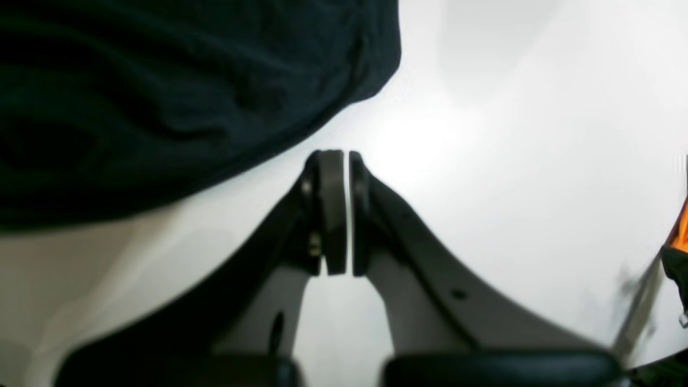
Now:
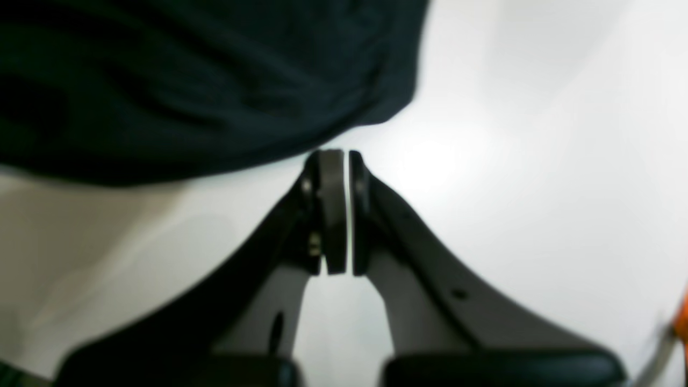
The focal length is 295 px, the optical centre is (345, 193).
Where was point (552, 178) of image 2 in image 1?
[519, 141]
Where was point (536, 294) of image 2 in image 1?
[515, 260]
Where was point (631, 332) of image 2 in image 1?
[615, 287]
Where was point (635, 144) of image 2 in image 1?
[601, 100]
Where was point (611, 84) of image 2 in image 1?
[571, 41]
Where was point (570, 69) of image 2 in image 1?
[526, 28]
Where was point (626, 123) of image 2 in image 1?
[591, 80]
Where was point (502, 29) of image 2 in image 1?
out of view
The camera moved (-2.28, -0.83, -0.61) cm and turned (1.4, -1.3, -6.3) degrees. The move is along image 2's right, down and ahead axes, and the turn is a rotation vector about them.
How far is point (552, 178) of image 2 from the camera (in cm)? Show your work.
Same point in image 1: (519, 141)
Lens distortion: small
Corrected for the turn = (519, 141) rotated by (-1.4, 1.3, 6.3) degrees = (532, 168)
Shift in x = 532 − 552 = -20 px
Pixels from centre = 532 − 345 = 187 px
Depth = (focal length × move right − pixels from centre × move ahead) ÷ shift = (295 × (-2.28) − 187 × (-0.61)) ÷ (-20) = (-672.6 − (-114.07)) ÷ (-20) = -558.53 ÷ (-20) = 27.9 cm
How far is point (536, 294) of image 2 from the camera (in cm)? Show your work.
Same point in image 1: (515, 260)
Lens distortion: small
Corrected for the turn = (515, 260) rotated by (-1.4, 1.3, 6.3) degrees = (516, 288)
Shift in x = 516 − 536 = -20 px
Pixels from centre = 516 − 345 = 171 px
Depth = (focal length × move right − pixels from centre × move ahead) ÷ shift = (295 × (-2.28) − 171 × (-0.61)) ÷ (-20) = (-672.6 − (-104.31)) ÷ (-20) = -568.29 ÷ (-20) = 28.4 cm
